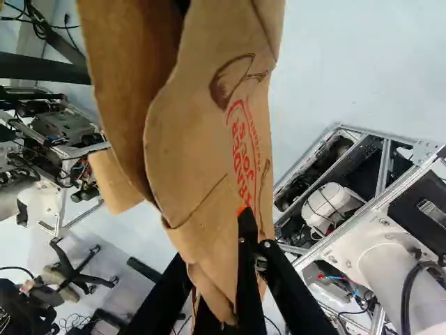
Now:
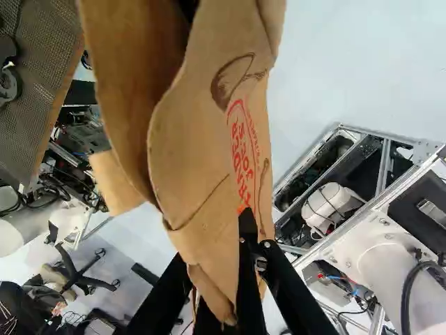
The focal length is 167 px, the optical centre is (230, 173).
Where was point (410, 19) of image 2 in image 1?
out of view
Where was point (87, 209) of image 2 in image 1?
[59, 189]
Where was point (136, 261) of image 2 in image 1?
[130, 255]
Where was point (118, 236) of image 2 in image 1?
[110, 230]
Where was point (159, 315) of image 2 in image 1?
on the gripper
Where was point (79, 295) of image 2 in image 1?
[80, 296]
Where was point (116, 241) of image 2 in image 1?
[108, 236]
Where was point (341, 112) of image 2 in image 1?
[321, 70]
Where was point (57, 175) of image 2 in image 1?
[28, 156]
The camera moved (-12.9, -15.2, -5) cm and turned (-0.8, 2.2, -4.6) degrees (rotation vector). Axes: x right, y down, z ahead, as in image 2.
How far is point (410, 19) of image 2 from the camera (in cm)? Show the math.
Match in image 1: out of view, so can't triangulate
Depth by eye ~ 67.3 cm
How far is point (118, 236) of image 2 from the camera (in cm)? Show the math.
Match in image 1: (110, 230)
Lens distortion: small
With the camera's turn undone = (110, 230) rotated by (0.8, -2.2, 4.6) degrees = (96, 219)
Disparity in x = 96 - 118 = -22 px
Pixels from centre = 96 - 230 = -134 px
Depth = (focal length * move right - pixels from centre * move ahead) / disparity = (167 * (-12.9) - (-134) * (-5)) / (-22) = (-2154.3 - 670) / (-22) = -2824.3 / (-22) = 128.4 cm
